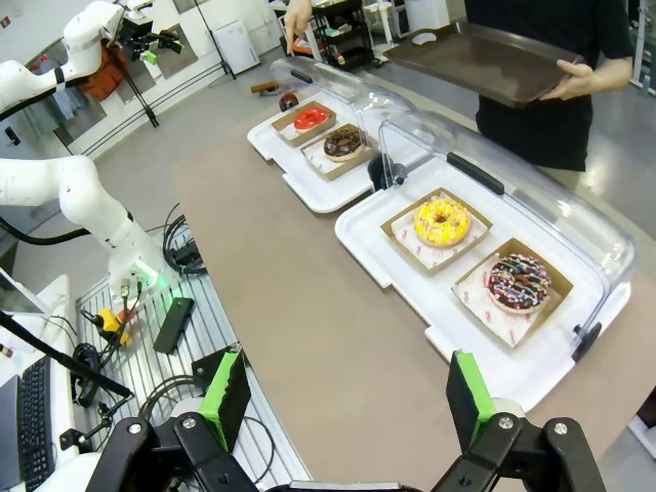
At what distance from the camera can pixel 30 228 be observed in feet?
10.446

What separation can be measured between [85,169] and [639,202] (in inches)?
91.06

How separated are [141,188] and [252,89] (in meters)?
1.307

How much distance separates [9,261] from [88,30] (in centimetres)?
374.7

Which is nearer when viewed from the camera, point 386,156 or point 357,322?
point 357,322

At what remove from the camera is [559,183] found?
0.401 metres

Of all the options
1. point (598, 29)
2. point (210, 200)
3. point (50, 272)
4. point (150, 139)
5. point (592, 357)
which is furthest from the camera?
point (150, 139)

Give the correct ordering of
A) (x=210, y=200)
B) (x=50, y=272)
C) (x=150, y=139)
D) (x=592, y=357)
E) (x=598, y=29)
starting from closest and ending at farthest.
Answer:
1. (x=592, y=357)
2. (x=598, y=29)
3. (x=210, y=200)
4. (x=50, y=272)
5. (x=150, y=139)

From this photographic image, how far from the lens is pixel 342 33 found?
289.5cm

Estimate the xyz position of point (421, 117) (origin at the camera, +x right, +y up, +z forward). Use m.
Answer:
(0.147, 0.215, 0.547)

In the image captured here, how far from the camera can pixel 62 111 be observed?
114.25 inches

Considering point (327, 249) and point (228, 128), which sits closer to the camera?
point (327, 249)

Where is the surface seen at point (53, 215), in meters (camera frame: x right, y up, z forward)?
(-2.973, 0.410, 3.236)

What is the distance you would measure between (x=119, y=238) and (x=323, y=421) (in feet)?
2.256

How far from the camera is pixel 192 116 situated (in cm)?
330.1

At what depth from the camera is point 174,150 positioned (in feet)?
9.683

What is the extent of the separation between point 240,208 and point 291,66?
0.367m

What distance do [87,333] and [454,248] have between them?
0.997m

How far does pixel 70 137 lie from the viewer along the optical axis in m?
3.243

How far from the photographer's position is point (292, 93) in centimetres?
96.8

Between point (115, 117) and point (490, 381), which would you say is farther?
point (115, 117)

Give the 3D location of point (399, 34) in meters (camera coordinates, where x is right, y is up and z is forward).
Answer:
(0.712, 2.209, 3.251)

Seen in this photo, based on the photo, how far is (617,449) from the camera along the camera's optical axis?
0.339 meters
